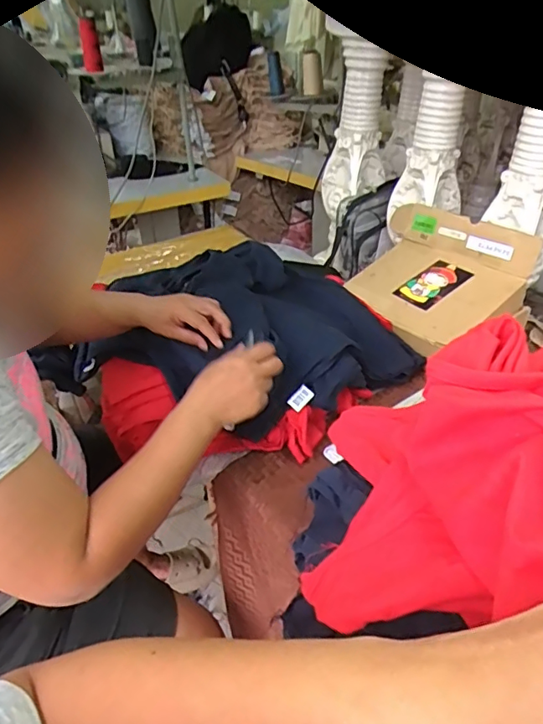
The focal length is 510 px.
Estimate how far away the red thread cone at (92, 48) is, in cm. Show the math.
Endpoints: (85, 16), (94, 73)
Physical size: about 13.0 cm
Size in pixels = sqrt((94 - 85)^2 + (73 - 16)^2) = 58 px
Distance from the camera = focal length * physical size / size in pixels = 510 * 13.0 / 58 = 114.3 cm
